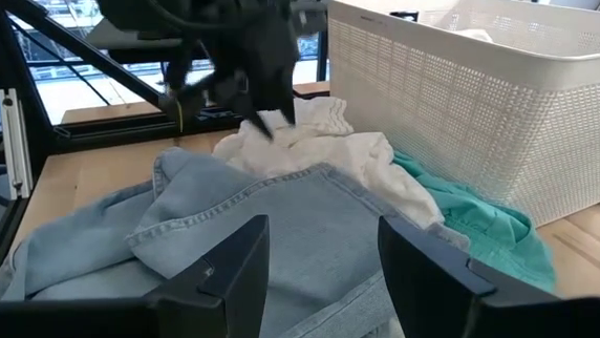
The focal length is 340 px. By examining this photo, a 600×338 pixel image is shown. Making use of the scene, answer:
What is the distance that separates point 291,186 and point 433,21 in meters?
0.459

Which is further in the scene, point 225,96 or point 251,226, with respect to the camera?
point 225,96

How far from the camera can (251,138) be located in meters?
0.412

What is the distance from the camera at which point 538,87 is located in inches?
10.00

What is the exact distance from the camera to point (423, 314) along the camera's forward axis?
3.06 inches

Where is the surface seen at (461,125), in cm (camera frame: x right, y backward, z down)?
(15.6, -33.1, -4.2)

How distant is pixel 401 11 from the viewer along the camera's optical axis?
57.7 centimetres

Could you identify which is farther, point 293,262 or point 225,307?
point 293,262

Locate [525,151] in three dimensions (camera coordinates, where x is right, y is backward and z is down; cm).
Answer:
(18.8, -28.5, -1.4)

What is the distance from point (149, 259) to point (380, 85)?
33.3 cm

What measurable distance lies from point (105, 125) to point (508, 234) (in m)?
0.623

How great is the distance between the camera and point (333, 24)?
505 mm

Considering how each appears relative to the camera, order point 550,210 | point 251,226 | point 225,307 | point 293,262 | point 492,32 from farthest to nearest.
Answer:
1. point 492,32
2. point 550,210
3. point 293,262
4. point 251,226
5. point 225,307

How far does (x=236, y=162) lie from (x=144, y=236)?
134mm

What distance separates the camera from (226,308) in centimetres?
6.0

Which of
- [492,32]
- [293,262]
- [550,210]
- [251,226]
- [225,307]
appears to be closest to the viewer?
[225,307]

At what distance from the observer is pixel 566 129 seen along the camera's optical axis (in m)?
0.291

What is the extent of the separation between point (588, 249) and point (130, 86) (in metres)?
0.642

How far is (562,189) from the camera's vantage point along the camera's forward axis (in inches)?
14.20

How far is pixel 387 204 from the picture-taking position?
32.4 centimetres

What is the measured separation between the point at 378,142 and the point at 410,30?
0.394 ft

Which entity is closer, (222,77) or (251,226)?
(251,226)

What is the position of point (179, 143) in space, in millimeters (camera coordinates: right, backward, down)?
(-207, -585, -44)
